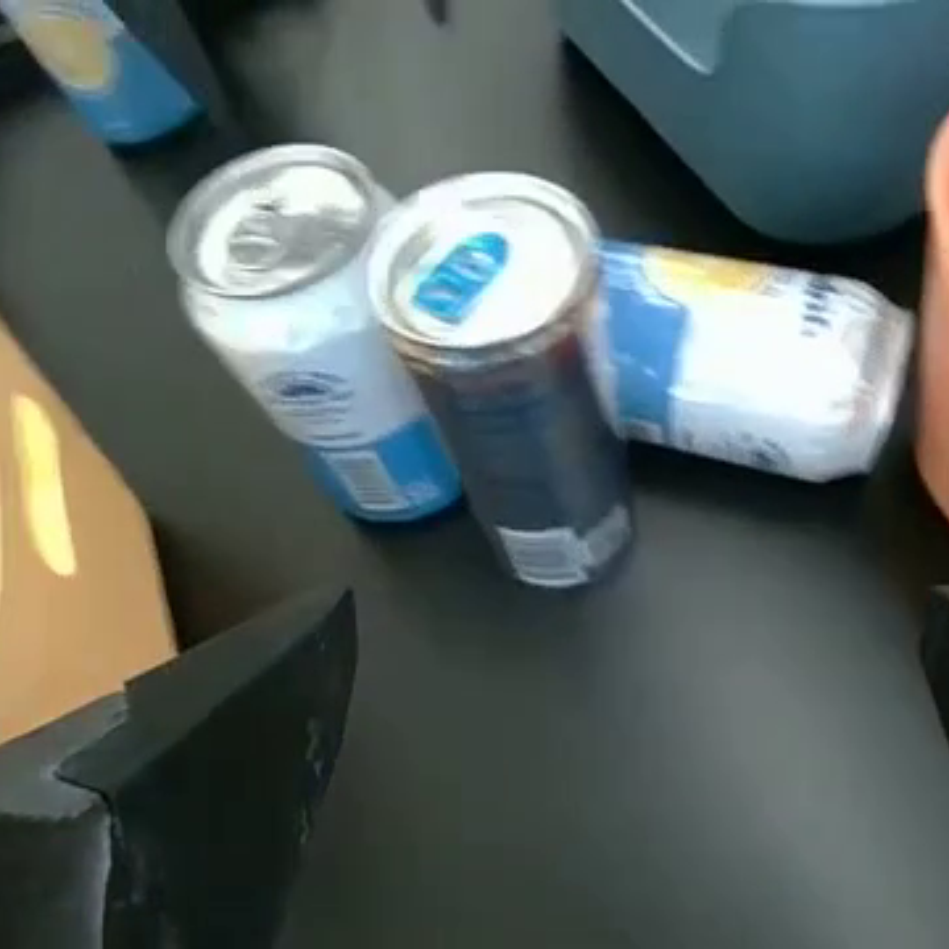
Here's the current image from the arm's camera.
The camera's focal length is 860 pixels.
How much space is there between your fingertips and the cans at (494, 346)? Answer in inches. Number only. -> 3.6
